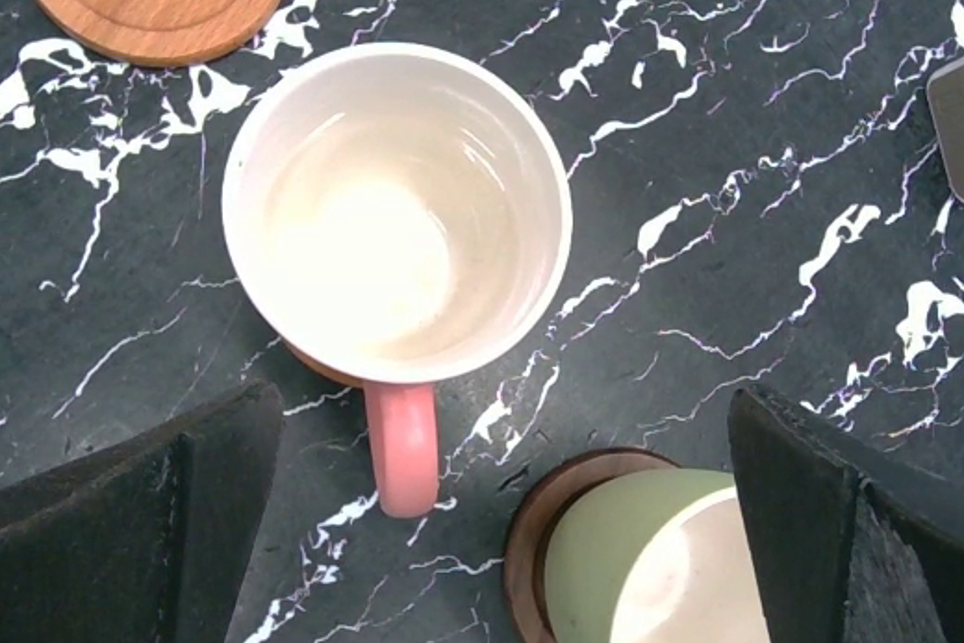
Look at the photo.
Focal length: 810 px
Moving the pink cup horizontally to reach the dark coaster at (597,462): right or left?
Right
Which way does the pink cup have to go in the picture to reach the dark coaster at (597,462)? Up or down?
Down
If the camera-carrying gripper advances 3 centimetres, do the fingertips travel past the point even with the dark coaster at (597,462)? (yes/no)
No
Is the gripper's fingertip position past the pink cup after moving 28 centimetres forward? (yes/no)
Yes
